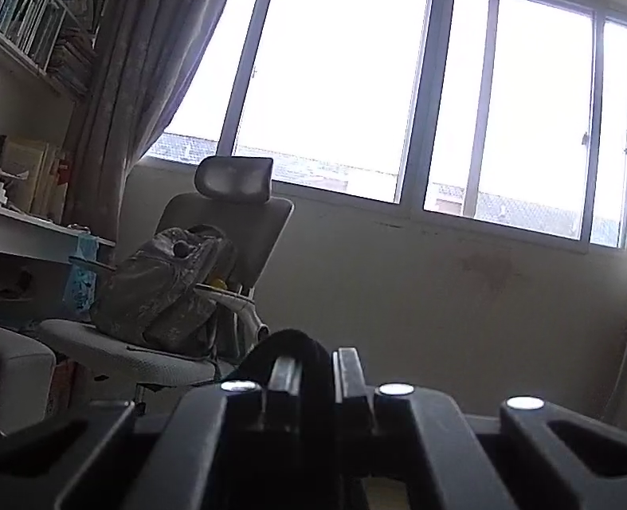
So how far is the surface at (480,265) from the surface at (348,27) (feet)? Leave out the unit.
3.9
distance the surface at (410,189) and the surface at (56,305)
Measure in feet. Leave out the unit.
4.8
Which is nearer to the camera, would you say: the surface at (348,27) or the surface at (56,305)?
surface at (56,305)
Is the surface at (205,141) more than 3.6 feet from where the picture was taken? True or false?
True.
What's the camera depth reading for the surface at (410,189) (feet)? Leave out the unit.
7.9
